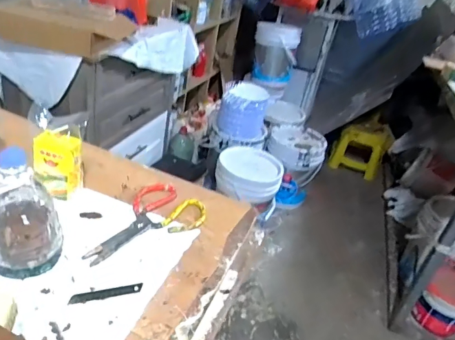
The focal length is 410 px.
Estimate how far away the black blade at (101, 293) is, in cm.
55.4
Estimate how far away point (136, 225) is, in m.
0.67
